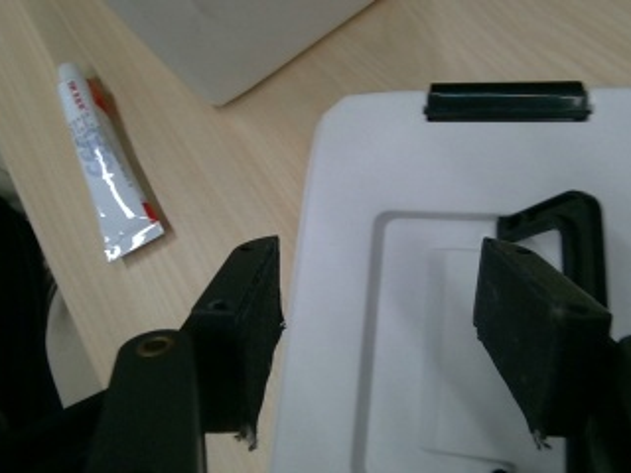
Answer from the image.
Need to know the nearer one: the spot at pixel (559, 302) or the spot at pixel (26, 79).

The spot at pixel (559, 302).

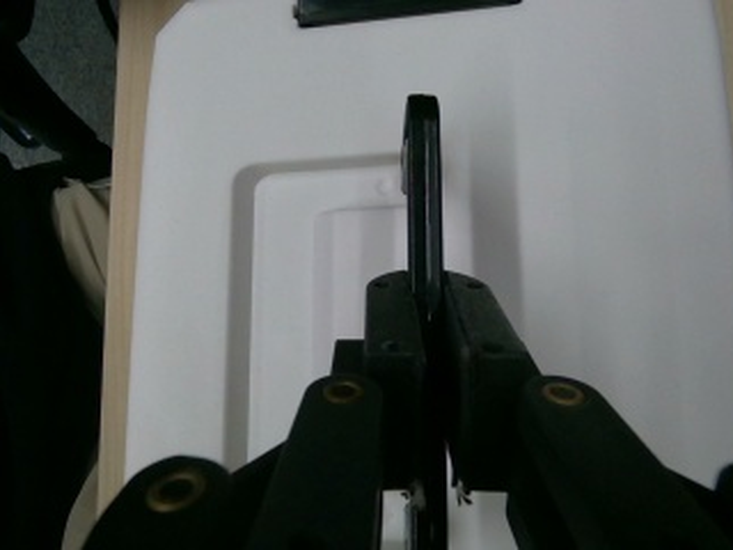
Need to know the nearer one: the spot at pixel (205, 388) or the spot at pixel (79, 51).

The spot at pixel (205, 388).

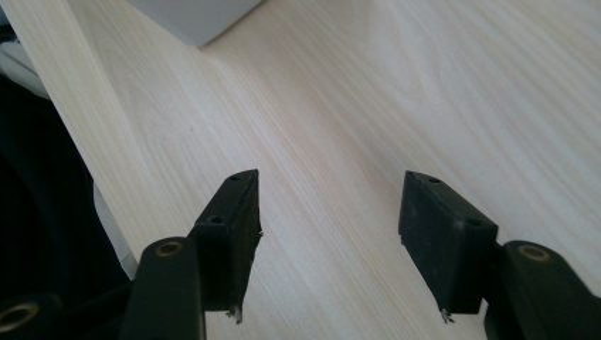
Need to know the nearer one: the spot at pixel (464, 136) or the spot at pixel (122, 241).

The spot at pixel (464, 136).

